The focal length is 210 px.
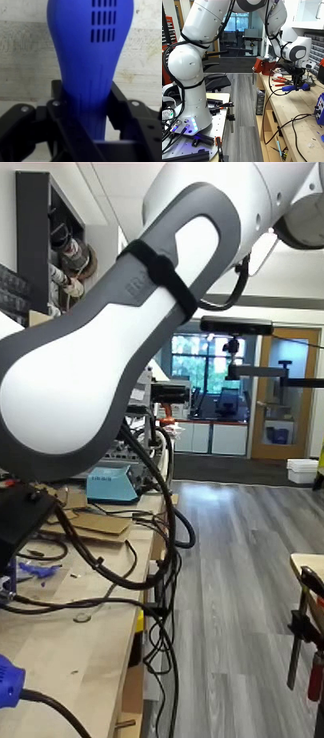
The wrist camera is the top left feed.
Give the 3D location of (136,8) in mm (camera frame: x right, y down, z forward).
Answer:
(53, -70, 217)

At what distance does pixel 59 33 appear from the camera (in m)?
0.126

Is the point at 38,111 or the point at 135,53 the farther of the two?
the point at 135,53

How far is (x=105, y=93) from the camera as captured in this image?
149 millimetres

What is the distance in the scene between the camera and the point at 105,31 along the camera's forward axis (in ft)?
0.415

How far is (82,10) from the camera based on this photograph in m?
0.119

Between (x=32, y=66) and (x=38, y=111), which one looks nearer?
(x=38, y=111)

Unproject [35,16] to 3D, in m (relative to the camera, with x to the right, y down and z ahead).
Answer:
(-0.044, -0.063, 0.200)

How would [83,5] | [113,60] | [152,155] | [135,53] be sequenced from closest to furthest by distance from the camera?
1. [152,155]
2. [83,5]
3. [113,60]
4. [135,53]

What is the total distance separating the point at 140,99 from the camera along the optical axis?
271mm

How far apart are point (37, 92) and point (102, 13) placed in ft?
0.469

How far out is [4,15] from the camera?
194 millimetres

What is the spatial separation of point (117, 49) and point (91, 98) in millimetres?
35

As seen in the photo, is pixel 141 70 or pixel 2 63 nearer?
pixel 2 63

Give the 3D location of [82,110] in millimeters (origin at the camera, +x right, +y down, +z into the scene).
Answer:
(0, 20, 147)

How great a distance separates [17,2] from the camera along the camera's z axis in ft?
0.628

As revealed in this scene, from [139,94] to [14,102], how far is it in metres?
0.147

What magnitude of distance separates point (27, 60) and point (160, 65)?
0.146 m

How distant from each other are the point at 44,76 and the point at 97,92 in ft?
0.335

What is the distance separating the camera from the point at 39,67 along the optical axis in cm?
22.6

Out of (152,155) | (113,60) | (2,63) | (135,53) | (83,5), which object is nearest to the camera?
(152,155)

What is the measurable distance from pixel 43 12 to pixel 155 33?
11.7 cm

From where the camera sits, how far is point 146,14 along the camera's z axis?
0.726ft
